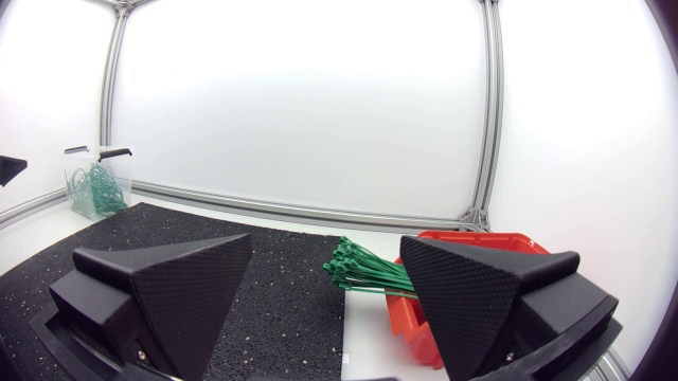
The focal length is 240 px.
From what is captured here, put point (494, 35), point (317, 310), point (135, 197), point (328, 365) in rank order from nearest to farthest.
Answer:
1. point (328, 365)
2. point (317, 310)
3. point (494, 35)
4. point (135, 197)

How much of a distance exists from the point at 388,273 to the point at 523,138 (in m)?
0.46

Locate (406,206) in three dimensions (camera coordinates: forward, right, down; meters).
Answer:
(0.633, 0.211, 0.078)

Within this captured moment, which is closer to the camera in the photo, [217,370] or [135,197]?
[217,370]

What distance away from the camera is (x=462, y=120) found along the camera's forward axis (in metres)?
0.57

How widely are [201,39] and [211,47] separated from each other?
5.3 cm

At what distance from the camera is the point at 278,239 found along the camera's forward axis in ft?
1.58

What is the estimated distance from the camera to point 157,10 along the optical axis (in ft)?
1.82

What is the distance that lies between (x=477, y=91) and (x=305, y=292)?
0.65m

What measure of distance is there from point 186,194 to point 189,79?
13.88 inches

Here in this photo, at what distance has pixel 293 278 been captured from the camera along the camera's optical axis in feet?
1.17

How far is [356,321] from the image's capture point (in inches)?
11.21

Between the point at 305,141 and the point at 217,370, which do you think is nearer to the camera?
the point at 217,370

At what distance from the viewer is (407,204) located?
2.074ft

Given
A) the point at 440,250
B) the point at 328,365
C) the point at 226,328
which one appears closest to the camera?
the point at 440,250

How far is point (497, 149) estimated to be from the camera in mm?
529

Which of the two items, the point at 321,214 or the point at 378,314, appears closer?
the point at 378,314

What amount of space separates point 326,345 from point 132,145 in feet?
2.97

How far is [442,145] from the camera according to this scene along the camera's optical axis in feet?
1.94

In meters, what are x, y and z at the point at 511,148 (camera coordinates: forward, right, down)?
(0.472, 0.453, -0.074)

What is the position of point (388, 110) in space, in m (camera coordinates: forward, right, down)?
(0.589, 0.152, -0.175)

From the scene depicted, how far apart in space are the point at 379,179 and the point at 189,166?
574mm

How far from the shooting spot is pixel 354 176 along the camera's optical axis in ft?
2.07
